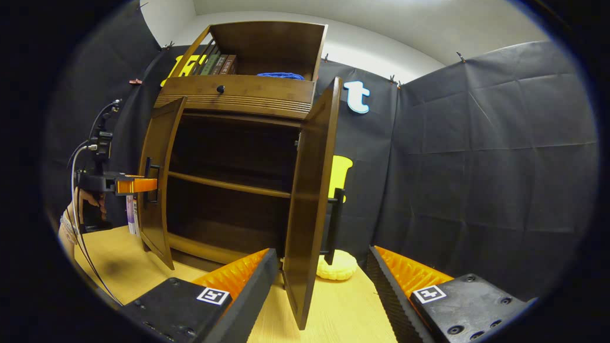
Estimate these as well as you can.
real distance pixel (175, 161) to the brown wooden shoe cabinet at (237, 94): 44cm
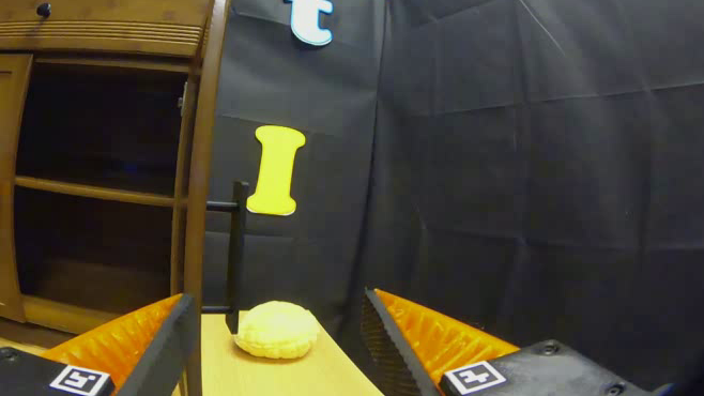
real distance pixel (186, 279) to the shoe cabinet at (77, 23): 49cm
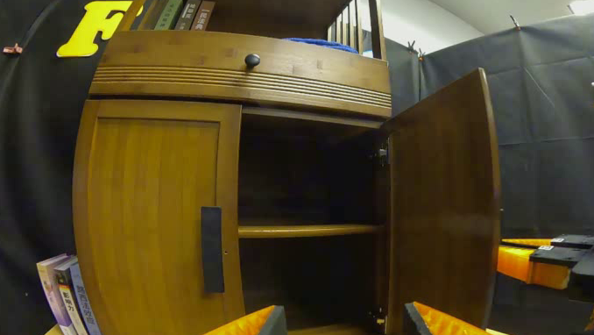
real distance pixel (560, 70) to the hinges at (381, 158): 96cm
